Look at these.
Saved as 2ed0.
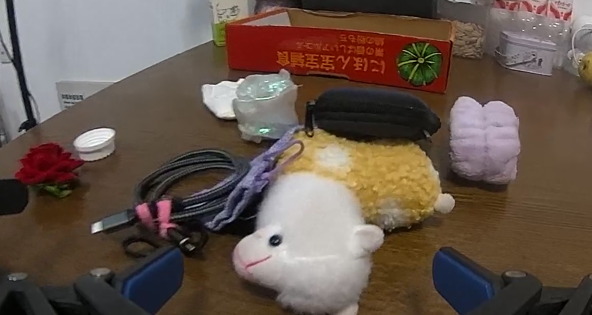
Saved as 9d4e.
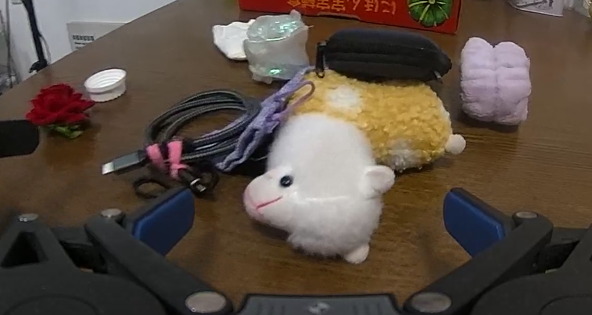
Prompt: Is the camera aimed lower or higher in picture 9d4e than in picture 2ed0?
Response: Lower.

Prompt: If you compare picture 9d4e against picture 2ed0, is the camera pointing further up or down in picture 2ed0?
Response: Up.

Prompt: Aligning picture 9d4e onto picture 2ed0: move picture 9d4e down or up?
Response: Down.

